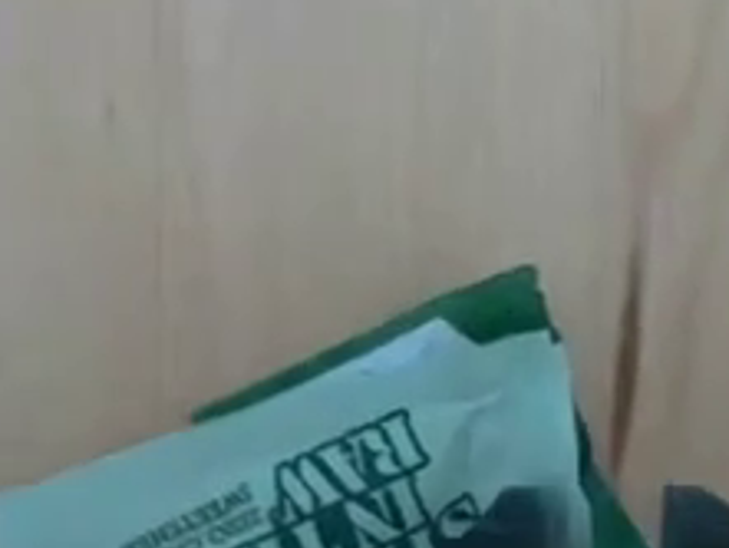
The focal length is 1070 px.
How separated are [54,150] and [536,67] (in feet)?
0.17

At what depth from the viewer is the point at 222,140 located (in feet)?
0.38

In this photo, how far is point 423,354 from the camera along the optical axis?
10.8 centimetres

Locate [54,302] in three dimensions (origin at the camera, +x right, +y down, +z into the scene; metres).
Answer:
(-0.031, 0.003, 0.113)

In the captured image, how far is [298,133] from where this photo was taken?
117 millimetres

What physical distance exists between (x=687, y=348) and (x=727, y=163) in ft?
0.07

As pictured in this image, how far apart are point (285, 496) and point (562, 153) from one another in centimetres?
4.9

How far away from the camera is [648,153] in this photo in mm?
121

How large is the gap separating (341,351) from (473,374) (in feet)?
0.05

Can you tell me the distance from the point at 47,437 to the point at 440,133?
5.2 centimetres

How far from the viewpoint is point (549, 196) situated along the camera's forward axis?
0.390 ft

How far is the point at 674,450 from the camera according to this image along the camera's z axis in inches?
4.65

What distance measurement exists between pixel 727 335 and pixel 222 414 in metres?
0.06

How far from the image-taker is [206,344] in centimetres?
11.4

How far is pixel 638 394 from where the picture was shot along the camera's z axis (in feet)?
0.39

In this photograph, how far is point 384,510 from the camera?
0.336ft

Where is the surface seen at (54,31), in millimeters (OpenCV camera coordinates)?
(-31, -25, 115)

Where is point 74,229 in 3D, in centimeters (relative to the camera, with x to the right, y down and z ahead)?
(-2.9, -0.4, 11.4)
